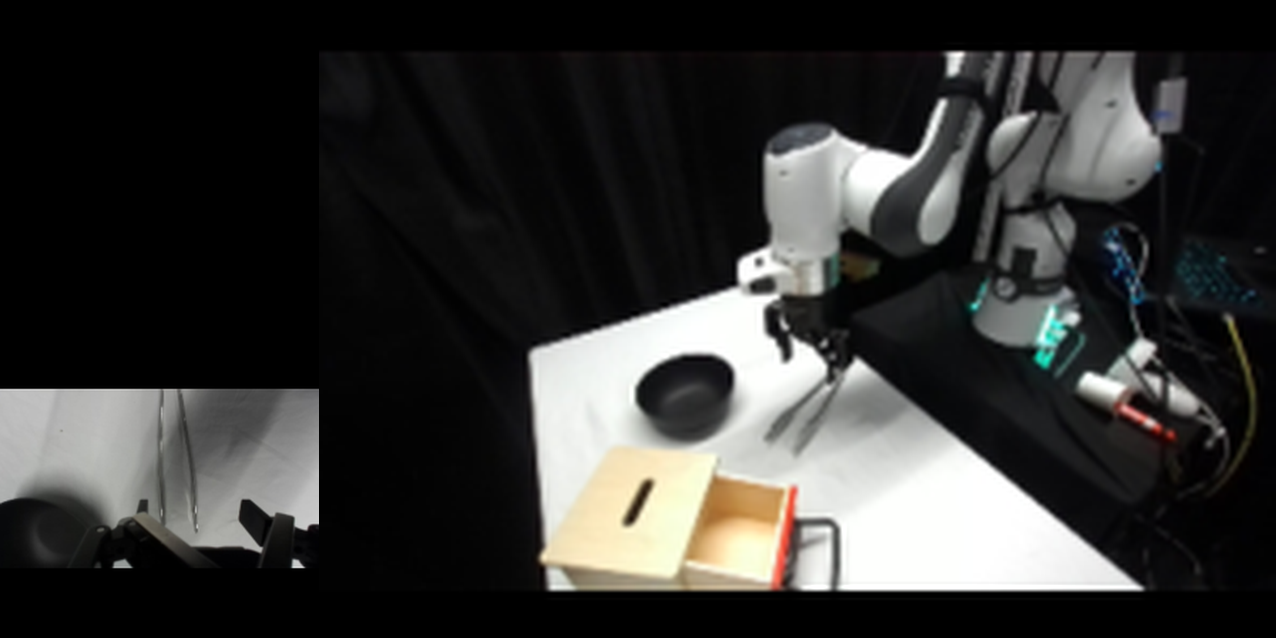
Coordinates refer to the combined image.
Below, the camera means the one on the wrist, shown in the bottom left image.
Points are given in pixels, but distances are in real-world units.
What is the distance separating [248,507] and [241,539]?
0.630 feet

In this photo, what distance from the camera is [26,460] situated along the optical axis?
27.5cm

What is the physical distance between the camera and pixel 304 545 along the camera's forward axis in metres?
0.10

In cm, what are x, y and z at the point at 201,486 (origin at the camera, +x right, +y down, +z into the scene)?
(6.6, 0.9, 27.3)

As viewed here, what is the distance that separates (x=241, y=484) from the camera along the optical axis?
270 mm

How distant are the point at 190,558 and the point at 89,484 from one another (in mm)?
245

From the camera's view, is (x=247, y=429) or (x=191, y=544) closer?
(x=247, y=429)

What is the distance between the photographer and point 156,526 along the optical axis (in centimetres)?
9.7

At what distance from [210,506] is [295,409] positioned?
0.599 ft

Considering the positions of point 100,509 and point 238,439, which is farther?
point 100,509

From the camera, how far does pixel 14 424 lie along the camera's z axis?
0.26 m

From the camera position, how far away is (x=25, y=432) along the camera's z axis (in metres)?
0.26

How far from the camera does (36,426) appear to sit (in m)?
0.26

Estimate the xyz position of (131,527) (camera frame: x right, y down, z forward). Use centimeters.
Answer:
(-1.7, 2.8, 10.2)

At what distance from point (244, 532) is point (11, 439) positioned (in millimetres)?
401

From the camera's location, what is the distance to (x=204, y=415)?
0.810ft
